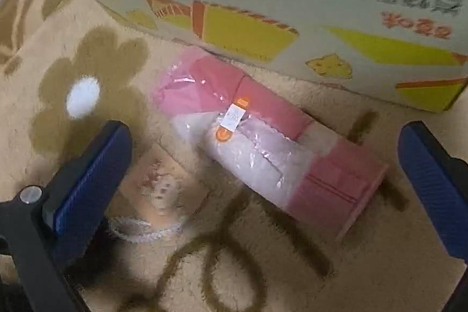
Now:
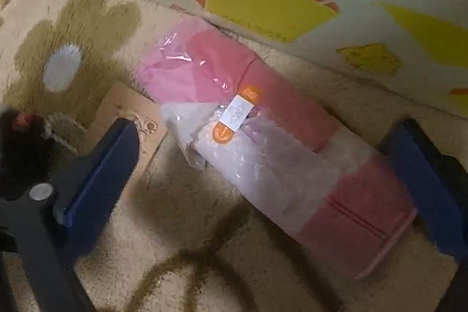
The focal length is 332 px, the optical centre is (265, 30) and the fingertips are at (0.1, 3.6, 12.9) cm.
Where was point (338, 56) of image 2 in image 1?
[307, 68]
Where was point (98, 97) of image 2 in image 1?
[119, 117]
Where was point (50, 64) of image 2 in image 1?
[72, 94]
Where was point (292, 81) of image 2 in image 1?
[275, 91]
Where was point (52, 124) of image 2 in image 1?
[78, 143]
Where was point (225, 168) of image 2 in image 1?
[227, 161]
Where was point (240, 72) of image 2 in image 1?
[233, 86]
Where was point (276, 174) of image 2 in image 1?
[267, 161]
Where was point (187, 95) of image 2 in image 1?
[193, 107]
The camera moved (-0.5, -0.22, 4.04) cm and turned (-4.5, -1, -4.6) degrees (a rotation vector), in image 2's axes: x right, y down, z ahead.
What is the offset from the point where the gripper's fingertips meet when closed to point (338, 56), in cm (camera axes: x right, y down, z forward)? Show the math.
Same point in image 1: (307, 68)
Lens distortion: small
With the camera's turn undone = (307, 68) rotated by (4.5, 1, 4.6) degrees = (310, 45)
Parallax in x = 310 - 338 = -28 px
Pixels from centre = 310 - 265 = 45 px
Depth = (focal length * move right - pixels from centre * move ahead) / parallax = (332 * (-0.5) - 45 * 4.04) / (-28) = (-166 - 181.8) / (-28) = -347.8 / (-28) = 12.4 cm
Right of the camera = (x - centre x) * depth / focal length = (338 - 265) * 12.4 / 332 = 2.7 cm
Down from the camera = (y - centre y) * depth / focal length = (56 - 30) * 12.4 / 332 = 1.0 cm
From the fingertips = (right, down, depth) - fingertips = (2.7, 1.0, 12.4) - (0.1, 3.6, 12.9) = (2.6, -2.6, -0.5) cm
Between the fingers? no
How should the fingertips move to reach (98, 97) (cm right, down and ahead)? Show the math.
Same point in image 1: (119, 117)
Lens distortion: significant, but it mostly cancels in the depth
With the camera's turn undone = (119, 117) rotated by (4.5, 1, 4.6) degrees = (123, 78)
Parallax in x = 123 - 98 = 25 px
Pixels from centre = 123 - 265 = -142 px
Depth = (focal length * move right - pixels from centre * move ahead) / parallax = (332 * (-0.5) - (-142) * 4.04) / 25 = (-166 - (-573.68)) / 25 = 407.68 / 25 = 16.3 cm
Right of the camera: about -9.1 cm
Down from the camera: about 3.7 cm
From the fingertips = (right, down, depth) - fingertips = (-9.1, 3.7, 16.3) - (0.1, 3.6, 12.9) = (-9.2, 0.1, 3.4) cm
Between the fingers? no
